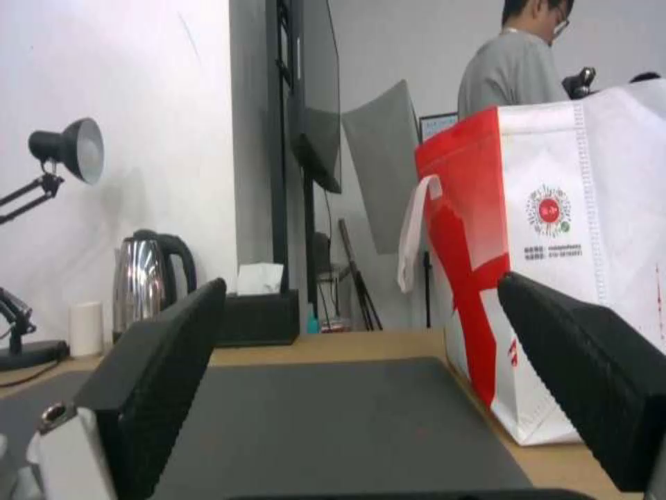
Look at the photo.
### Pixel 318,260 vs pixel 500,221, which is nearer the lens? Tell me briefly.
Pixel 500,221, by the look of it.

### Give me the range from the camera to pixel 304,347. (in millimeters) Tell me briefly.
It's roughly 811 mm from the lens.

### Give me the range from the camera to pixel 182,63. (in millimeters) Tell me briefly.
Looks like 965 mm.

### Quick check: how far is pixel 182,63 from pixel 304,347? (in millimeters) Tell me briefly.
Estimated: 699 mm.

### Which sits further from the lens, pixel 426,40 or pixel 492,127? Tell me briefly.
Farther: pixel 426,40

### Could you estimate how far pixel 63,42 is from the camera? (in millimeters) Tell me briefly.
It's about 1005 mm away.

